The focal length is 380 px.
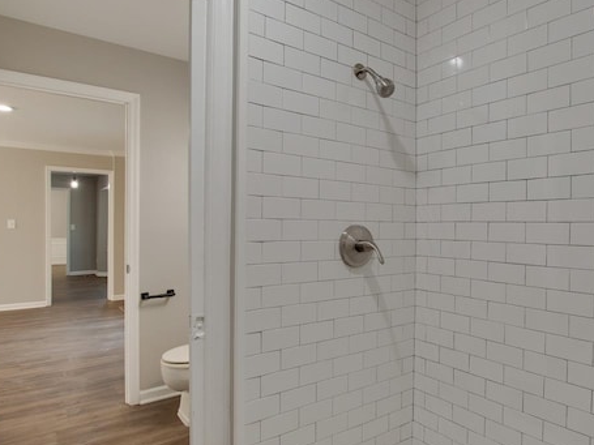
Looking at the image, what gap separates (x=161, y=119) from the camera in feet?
9.78

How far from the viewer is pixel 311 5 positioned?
141cm

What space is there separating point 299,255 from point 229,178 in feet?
1.19

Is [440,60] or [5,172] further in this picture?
[5,172]

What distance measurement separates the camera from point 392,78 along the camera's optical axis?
162cm

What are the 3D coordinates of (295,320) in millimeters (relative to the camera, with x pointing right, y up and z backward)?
(1, -353, -1383)

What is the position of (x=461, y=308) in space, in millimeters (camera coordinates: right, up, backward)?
(672, -351, -1491)

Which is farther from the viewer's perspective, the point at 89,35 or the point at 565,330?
the point at 89,35

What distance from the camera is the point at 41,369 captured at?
11.9 feet

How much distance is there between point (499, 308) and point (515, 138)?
0.62 metres

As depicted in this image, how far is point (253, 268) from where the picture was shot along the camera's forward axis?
1310 mm

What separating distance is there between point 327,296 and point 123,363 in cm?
306

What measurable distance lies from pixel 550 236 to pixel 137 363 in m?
2.78

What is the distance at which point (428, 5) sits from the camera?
1654 mm

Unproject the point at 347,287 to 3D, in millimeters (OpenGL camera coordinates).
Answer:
(207, -260, -1506)

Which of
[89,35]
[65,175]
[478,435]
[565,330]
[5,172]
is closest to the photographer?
[565,330]

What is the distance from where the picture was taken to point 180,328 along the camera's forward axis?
3043mm

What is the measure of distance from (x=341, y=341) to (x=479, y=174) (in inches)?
33.3

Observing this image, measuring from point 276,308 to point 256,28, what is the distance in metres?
0.95

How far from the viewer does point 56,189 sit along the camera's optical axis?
382 inches

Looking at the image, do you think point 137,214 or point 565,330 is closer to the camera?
point 565,330

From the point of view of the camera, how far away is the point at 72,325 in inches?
201

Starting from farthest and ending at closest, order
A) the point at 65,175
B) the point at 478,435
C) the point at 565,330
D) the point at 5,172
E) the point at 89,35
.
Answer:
the point at 65,175 → the point at 5,172 → the point at 89,35 → the point at 478,435 → the point at 565,330
